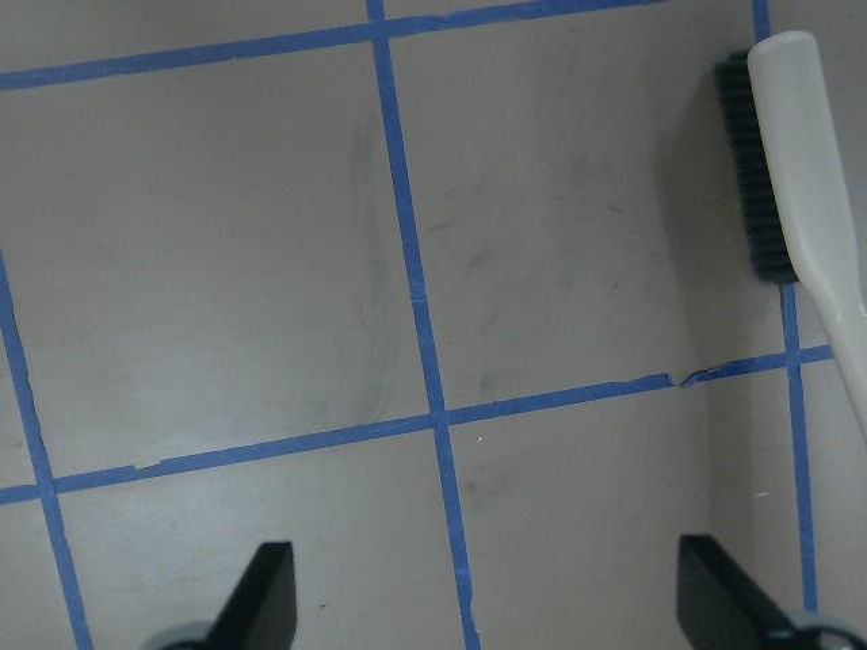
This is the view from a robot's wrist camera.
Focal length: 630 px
1. How much farther forward along the gripper's pointing direction is the handle than the fingertips?
20 cm
2. What planar nudge makes the fingers point straight at the handle?
Right: 18 cm, then up: 16 cm
